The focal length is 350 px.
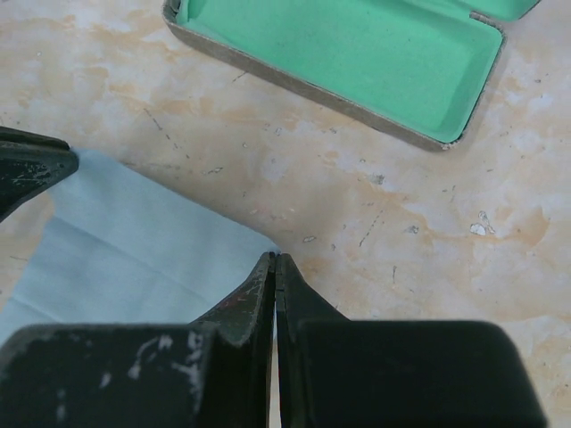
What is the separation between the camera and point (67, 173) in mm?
160

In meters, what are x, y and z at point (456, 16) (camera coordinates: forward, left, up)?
(0.170, -0.084, 0.099)

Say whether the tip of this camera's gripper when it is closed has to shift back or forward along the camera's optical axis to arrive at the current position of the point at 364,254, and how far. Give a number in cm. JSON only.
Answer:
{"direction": "forward", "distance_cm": 2.9}

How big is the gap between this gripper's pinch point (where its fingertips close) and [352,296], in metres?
0.05

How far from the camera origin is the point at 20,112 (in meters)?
0.19

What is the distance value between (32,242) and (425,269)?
0.682 feet

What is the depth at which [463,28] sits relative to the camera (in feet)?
0.57

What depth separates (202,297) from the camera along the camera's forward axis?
0.17 meters

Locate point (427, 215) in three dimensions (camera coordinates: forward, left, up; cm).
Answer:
(17.7, -7.2, 0.1)

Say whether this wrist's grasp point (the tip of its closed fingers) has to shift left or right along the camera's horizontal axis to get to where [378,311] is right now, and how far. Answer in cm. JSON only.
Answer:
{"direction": "right", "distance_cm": 5.1}

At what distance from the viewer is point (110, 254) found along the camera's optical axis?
173 mm

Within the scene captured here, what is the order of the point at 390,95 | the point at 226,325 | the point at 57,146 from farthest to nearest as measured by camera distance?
the point at 390,95
the point at 57,146
the point at 226,325

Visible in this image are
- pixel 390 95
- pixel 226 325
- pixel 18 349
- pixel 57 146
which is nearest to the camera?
pixel 18 349

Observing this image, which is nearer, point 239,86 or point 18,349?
point 18,349

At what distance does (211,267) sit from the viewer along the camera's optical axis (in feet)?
0.56

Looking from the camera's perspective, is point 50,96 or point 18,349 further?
point 50,96

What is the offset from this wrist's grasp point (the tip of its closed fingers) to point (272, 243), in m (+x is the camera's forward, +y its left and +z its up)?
(0.016, 0.002, 0.007)

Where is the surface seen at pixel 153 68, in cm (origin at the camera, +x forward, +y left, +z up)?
(19.0, 7.2, 8.1)

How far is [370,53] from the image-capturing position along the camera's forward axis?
0.597ft

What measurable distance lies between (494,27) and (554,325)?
0.489 feet

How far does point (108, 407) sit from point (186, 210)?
0.15 metres

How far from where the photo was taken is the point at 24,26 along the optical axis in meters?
0.20

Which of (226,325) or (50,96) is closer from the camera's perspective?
(226,325)

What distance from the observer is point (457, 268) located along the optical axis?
17.5cm

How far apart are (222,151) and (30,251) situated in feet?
0.38

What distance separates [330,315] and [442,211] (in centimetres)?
11.6
